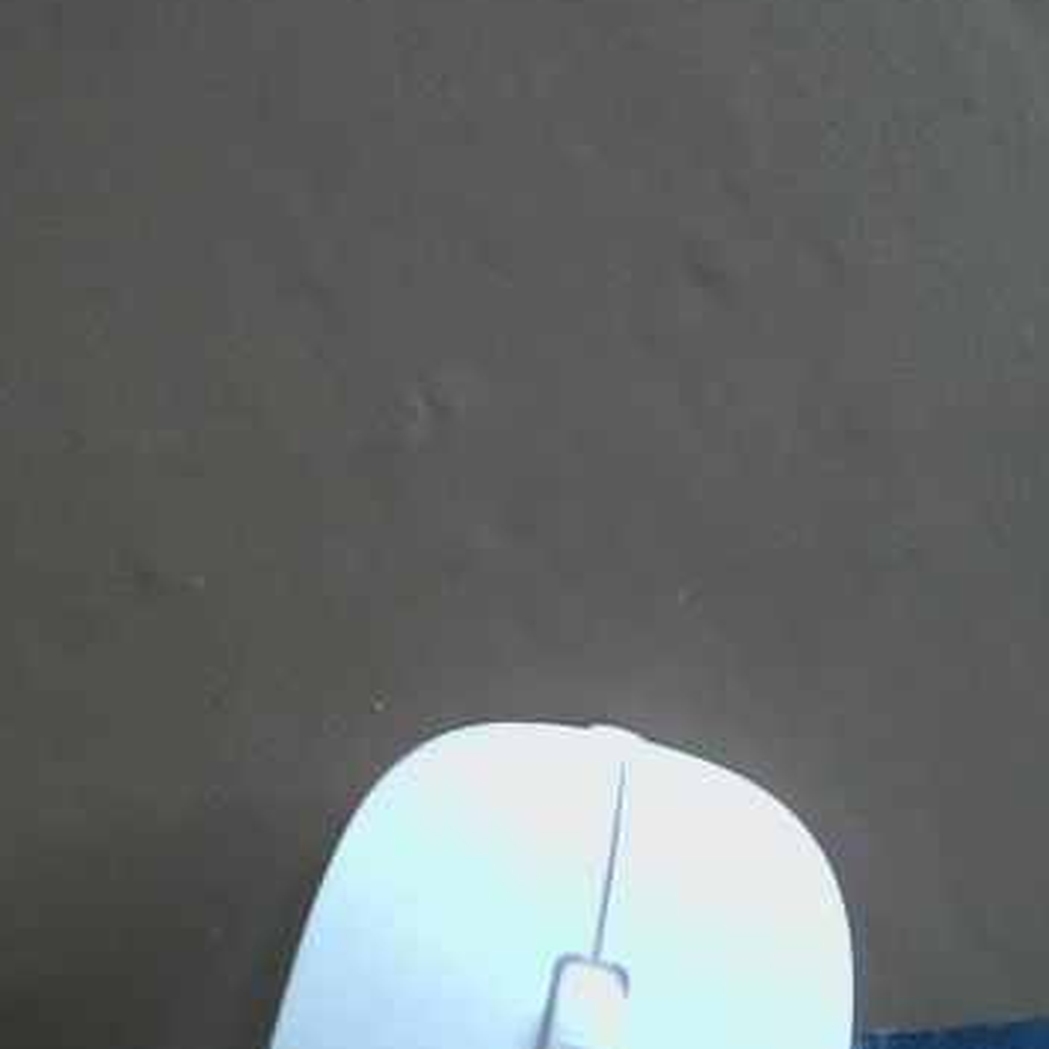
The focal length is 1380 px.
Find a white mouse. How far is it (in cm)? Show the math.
Pixel: (570, 979)
Edge pixels: (297, 955), (848, 955)
Apparent size = 848 - 297 = 551 px
Physical size ≈ 5.0 cm
Distance from the camera = focal length * physical size / apparent size = 1380 * 5.0 / 551 = 12.5 cm
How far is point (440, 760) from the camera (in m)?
0.13
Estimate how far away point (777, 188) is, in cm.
14.7
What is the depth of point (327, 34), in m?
0.14
